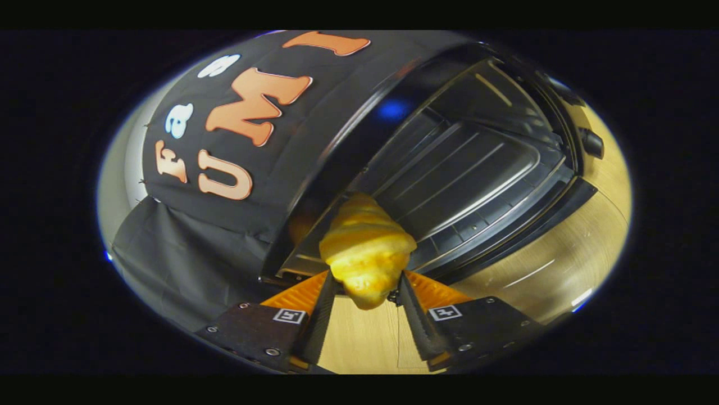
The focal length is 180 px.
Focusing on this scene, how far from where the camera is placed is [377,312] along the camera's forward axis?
0.29 m

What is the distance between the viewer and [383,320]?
26.3 centimetres

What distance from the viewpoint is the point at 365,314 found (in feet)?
1.01

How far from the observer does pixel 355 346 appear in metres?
0.27

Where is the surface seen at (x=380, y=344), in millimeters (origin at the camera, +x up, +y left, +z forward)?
(-261, -30, 229)

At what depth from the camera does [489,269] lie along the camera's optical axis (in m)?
0.18

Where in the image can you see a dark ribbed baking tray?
(472, 169)

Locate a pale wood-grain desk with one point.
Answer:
(561, 253)

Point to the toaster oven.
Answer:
(450, 163)

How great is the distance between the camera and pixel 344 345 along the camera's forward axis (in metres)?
0.29

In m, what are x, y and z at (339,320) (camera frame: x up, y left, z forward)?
(-0.300, 0.056, 0.358)

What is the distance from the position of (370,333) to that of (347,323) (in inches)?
3.35

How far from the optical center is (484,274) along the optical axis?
17.9 centimetres

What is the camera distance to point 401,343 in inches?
7.92
